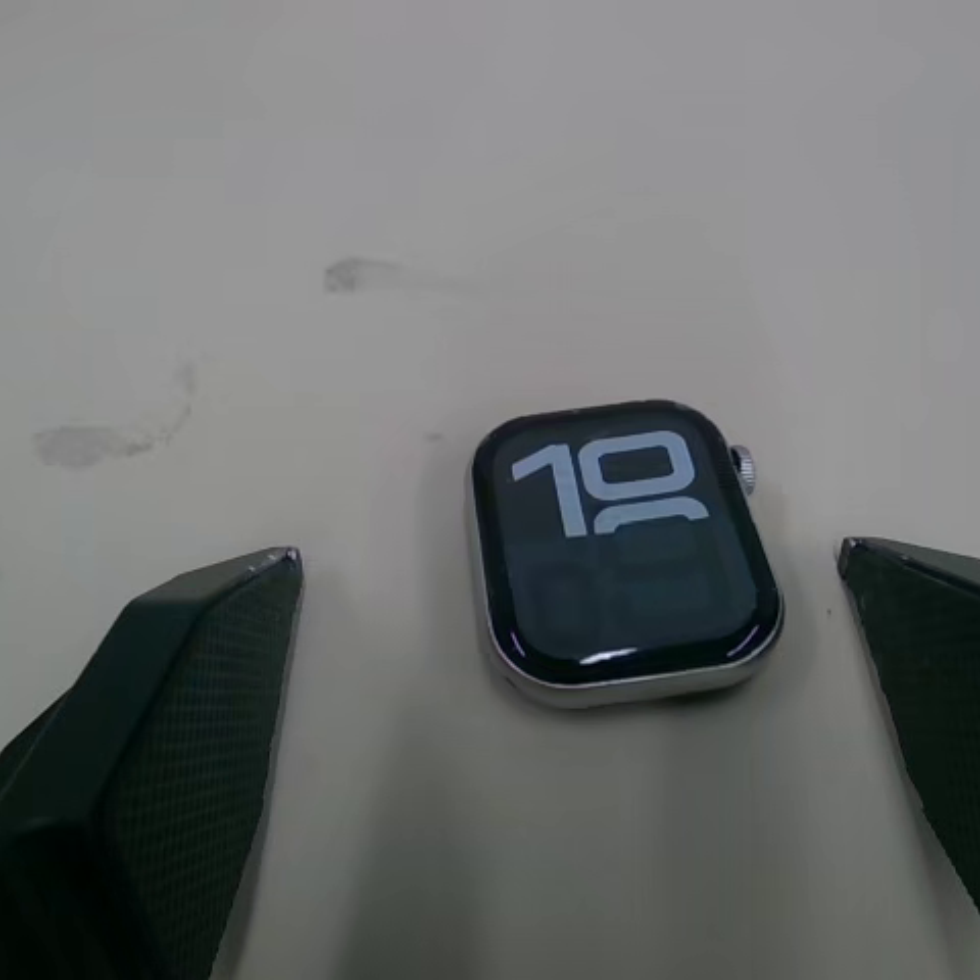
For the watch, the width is 3.3 cm.
